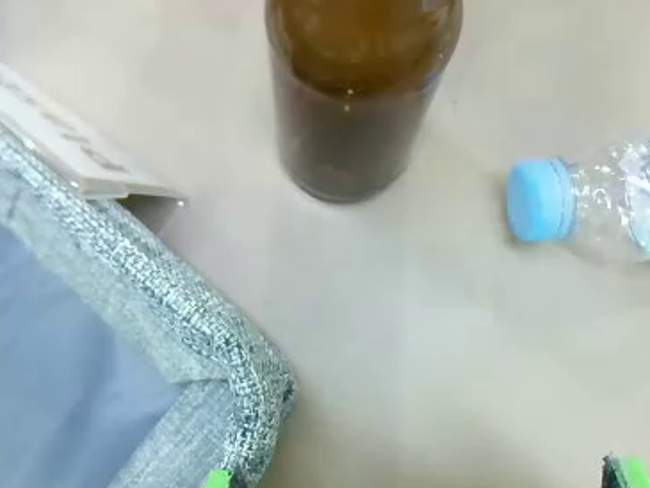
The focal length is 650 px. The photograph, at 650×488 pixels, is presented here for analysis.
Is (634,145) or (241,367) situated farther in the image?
(634,145)

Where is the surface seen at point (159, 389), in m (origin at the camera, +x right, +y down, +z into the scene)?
(-0.065, 0.054, 0.238)

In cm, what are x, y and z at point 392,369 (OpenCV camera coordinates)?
(2.7, 5.1, 25.5)

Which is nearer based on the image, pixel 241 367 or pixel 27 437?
pixel 241 367

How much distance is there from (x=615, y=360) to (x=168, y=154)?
0.21m

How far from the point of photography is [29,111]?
0.773ft

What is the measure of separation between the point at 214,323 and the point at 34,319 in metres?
0.12

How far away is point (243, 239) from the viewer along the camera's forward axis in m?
0.27

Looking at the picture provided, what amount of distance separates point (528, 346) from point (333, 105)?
139 millimetres

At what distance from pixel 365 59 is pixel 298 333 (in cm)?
12.8

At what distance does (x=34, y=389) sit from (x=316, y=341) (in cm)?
11.9

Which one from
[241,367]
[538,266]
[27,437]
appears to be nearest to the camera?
[241,367]

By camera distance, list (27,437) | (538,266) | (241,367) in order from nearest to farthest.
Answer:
1. (241,367)
2. (27,437)
3. (538,266)

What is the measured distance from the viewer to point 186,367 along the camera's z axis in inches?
8.99

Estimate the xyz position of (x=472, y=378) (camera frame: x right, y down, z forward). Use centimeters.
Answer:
(6.0, 5.5, 25.5)

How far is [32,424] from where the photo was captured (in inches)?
9.39

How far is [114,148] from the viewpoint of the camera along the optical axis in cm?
26.7

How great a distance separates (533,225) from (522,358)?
5.8 centimetres

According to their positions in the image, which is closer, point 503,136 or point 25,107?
point 25,107

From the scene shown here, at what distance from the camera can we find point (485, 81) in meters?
0.29

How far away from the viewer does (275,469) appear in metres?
0.24

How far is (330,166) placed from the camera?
0.23m

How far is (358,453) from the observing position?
24.7 cm
